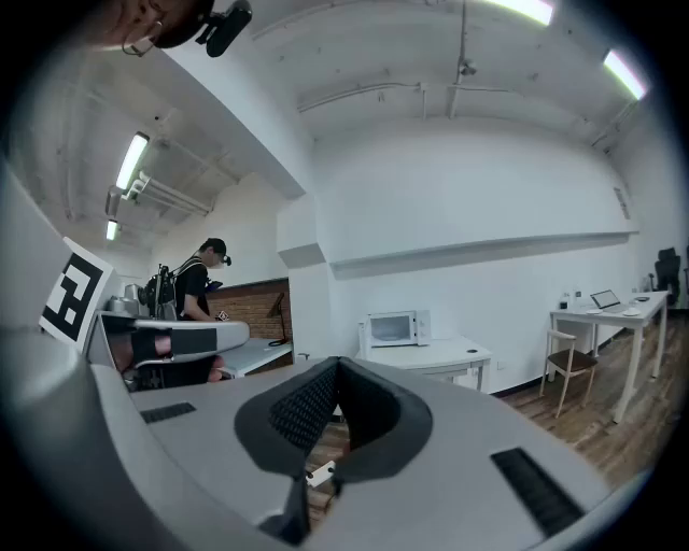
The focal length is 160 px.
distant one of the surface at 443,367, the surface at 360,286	the surface at 360,286
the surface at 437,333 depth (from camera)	1.26 m
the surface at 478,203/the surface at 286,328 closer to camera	the surface at 478,203
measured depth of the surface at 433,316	1.29 m
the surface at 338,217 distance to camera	1.45 m
